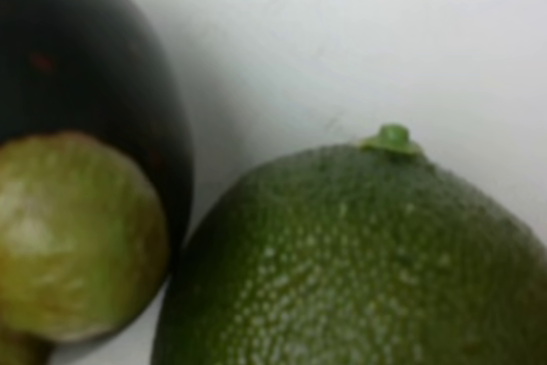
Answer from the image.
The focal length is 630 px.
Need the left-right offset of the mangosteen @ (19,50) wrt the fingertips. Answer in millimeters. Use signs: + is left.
26
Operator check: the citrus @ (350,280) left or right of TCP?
right
